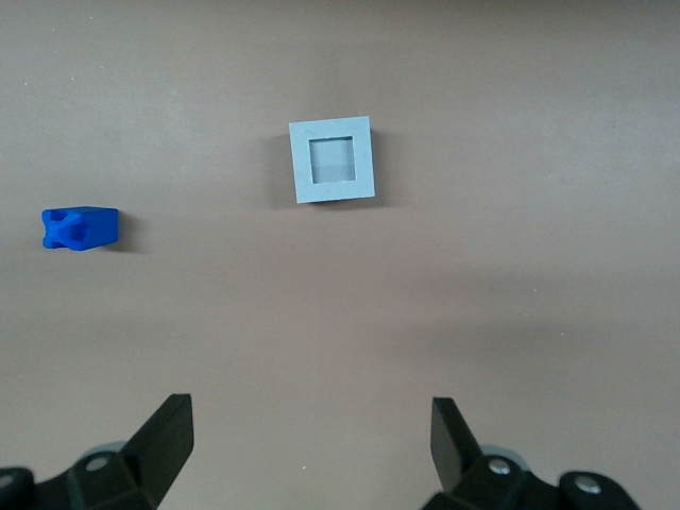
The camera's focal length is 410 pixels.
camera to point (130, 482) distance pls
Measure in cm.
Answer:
9.4 centimeters
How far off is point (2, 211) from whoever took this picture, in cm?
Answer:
54.8 centimeters
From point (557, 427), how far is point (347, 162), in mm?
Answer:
504 millimeters
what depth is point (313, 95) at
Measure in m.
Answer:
0.530 meters
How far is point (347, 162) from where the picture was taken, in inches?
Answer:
18.8 inches
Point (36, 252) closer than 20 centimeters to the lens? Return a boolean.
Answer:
false
